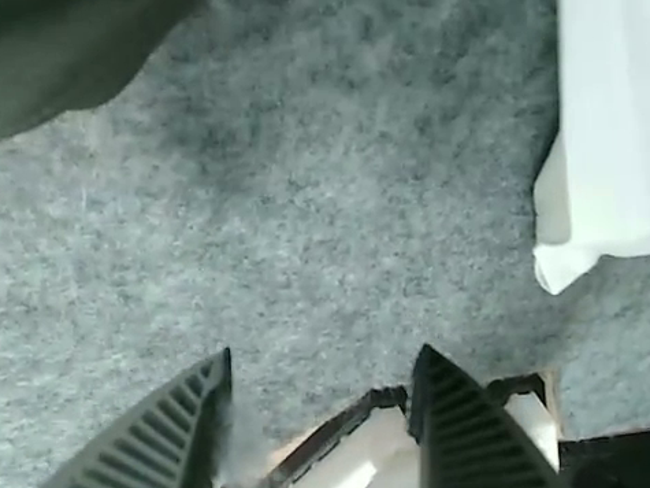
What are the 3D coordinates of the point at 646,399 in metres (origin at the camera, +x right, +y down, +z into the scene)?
(0.133, 0.065, 0.265)

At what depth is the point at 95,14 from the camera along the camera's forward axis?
85mm

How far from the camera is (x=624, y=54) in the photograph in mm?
148

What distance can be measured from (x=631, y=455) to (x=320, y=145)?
0.771 feet

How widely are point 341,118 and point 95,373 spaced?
9.5 cm

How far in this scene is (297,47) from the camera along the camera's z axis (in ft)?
0.415

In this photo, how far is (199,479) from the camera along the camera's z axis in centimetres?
9.5

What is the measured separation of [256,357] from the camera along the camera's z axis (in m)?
0.178

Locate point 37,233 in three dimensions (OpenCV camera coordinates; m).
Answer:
(-0.064, -0.002, 0.135)

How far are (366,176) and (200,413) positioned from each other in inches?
2.78

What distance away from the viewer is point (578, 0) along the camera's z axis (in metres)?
0.137

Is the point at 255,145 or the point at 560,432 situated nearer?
the point at 255,145

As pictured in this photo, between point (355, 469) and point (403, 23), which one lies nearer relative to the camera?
point (403, 23)

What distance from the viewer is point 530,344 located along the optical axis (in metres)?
0.200

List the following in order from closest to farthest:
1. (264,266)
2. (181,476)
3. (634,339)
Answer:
1. (181,476)
2. (264,266)
3. (634,339)

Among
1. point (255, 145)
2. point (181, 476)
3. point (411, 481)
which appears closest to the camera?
point (181, 476)

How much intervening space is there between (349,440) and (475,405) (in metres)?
0.113

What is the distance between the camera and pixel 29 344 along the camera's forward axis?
15.2cm

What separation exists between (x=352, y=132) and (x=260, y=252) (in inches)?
1.51

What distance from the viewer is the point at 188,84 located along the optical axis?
0.124 metres

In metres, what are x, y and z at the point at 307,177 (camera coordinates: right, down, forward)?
(-0.004, -0.016, 0.145)

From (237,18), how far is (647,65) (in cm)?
9.7
